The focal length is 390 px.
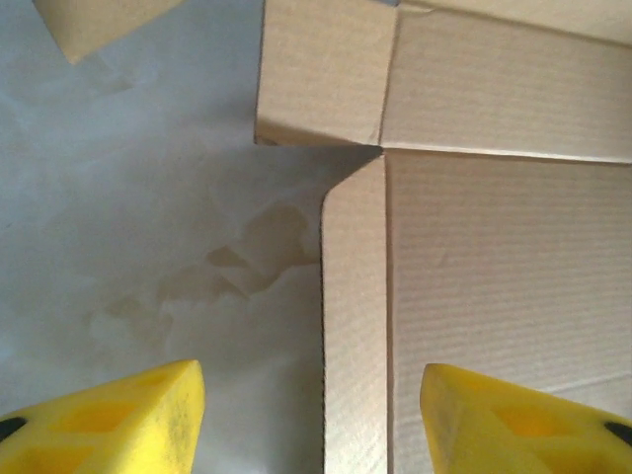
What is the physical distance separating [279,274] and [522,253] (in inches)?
4.12

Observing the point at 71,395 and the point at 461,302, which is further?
the point at 461,302

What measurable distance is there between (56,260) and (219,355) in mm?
61

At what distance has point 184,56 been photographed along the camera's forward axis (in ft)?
0.465

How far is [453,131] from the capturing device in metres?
0.140

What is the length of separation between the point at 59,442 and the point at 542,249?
180mm

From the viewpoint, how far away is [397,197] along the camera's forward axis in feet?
0.466

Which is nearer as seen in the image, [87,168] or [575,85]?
[87,168]

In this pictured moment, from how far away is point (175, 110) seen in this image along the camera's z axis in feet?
0.457

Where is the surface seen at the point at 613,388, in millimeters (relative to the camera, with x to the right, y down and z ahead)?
(149, 72, 188)

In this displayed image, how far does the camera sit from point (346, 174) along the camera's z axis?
0.518 feet

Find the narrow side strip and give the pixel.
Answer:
(354, 315)

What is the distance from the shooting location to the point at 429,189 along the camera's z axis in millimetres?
146

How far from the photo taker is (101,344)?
12.5cm

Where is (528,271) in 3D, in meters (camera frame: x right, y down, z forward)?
(0.095, 0.013, 0.168)

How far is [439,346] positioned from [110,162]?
0.142 metres

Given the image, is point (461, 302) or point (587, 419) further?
point (461, 302)

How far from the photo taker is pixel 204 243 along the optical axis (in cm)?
13.8
